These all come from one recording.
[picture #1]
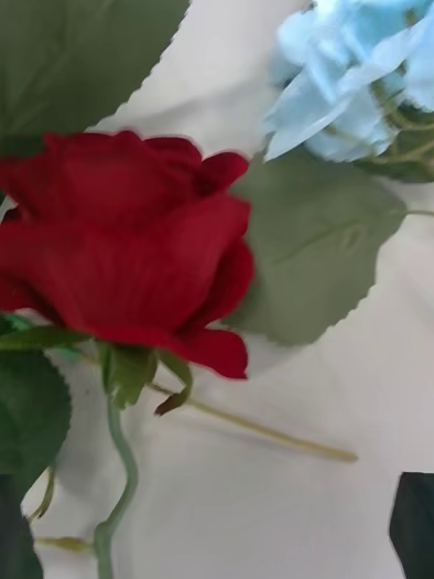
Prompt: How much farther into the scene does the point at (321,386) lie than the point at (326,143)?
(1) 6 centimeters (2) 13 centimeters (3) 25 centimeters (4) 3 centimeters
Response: (4)

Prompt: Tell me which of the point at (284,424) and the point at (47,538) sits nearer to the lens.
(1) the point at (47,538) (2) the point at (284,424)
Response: (1)

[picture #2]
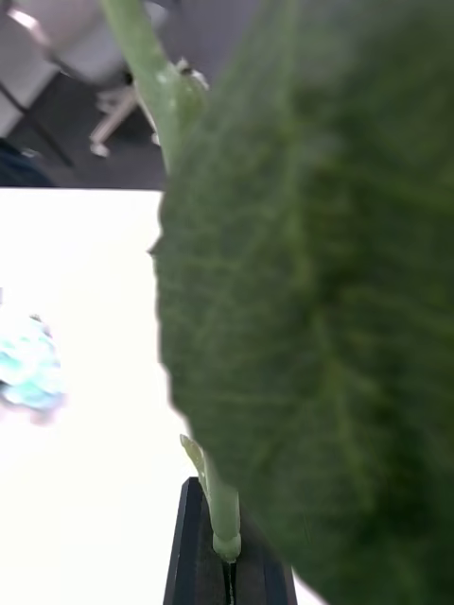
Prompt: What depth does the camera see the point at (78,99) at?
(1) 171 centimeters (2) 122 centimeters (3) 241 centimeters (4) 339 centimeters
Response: (3)

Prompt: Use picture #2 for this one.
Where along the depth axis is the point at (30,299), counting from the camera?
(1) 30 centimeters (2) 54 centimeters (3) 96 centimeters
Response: (2)

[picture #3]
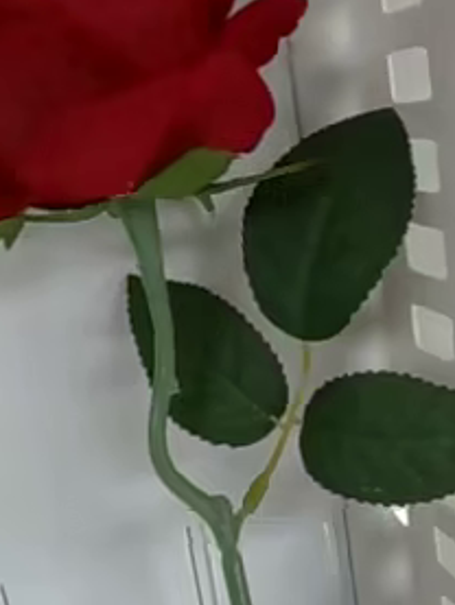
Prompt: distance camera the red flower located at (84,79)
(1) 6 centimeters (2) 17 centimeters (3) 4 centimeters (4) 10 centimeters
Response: (2)

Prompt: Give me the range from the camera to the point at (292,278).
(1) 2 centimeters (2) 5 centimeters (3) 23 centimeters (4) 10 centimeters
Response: (3)

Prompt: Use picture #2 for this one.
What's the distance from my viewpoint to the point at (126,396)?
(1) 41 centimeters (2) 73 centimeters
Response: (1)

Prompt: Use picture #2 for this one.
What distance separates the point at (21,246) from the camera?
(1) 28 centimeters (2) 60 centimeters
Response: (2)

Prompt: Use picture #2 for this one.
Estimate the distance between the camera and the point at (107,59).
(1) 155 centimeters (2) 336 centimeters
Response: (1)

